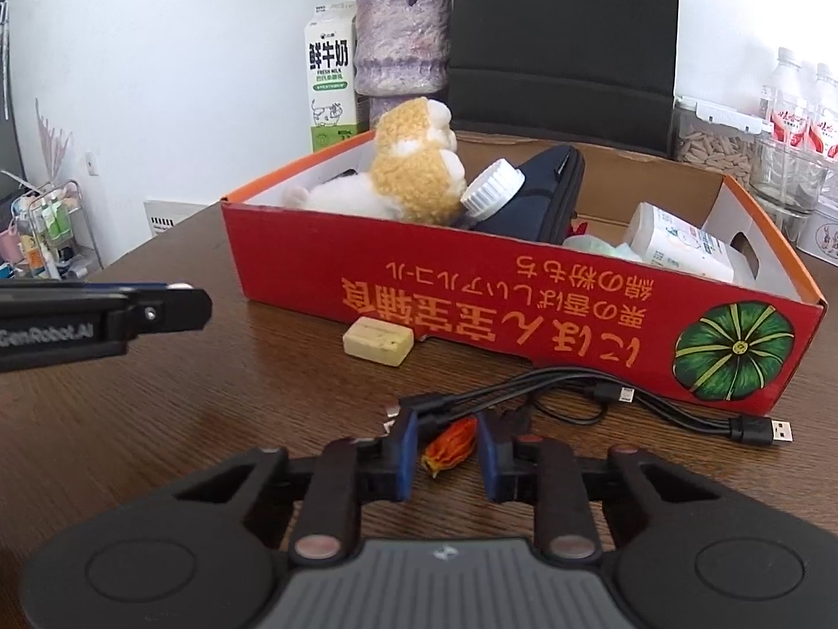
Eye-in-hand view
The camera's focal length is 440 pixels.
A ruler laid along the block would read about 0.035 metres.
The box at 684,336 and the block differ in depth, and the closer of them is the box.
